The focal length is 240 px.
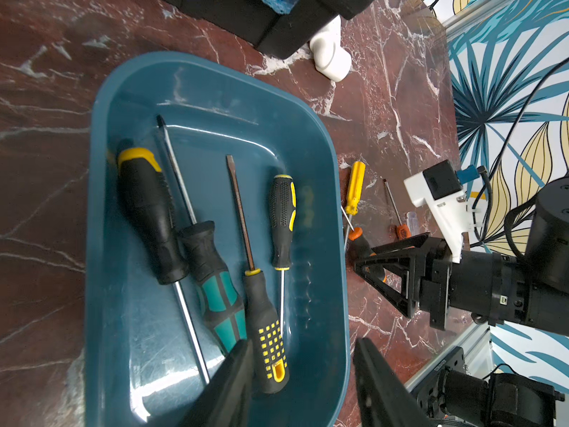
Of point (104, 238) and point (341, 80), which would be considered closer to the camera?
point (104, 238)

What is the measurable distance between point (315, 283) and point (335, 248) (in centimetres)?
3.9

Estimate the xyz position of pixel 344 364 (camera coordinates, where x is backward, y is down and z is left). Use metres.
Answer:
(-0.192, 0.115, -0.050)

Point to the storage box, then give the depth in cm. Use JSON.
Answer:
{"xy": [217, 92], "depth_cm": 17.0}

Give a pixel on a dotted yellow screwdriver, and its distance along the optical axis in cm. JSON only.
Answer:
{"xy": [264, 332], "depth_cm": 19.5}

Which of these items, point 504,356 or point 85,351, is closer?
point 85,351

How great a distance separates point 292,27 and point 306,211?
15.5 cm

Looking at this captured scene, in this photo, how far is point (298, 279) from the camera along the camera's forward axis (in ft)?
0.772

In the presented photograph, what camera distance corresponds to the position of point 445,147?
1.740 ft

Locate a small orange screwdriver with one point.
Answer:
(402, 231)

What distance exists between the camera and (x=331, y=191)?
20.7 centimetres

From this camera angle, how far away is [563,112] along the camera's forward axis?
1.540ft

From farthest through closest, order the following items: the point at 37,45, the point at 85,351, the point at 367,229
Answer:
the point at 367,229
the point at 37,45
the point at 85,351

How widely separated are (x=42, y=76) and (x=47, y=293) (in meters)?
0.123

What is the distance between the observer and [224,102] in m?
0.180

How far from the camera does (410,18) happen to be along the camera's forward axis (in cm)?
48.3

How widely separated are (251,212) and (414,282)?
171 mm

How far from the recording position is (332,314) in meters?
0.204

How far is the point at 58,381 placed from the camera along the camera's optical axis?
0.149m

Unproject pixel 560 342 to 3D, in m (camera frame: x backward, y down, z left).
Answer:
(-0.482, 0.267, -0.613)
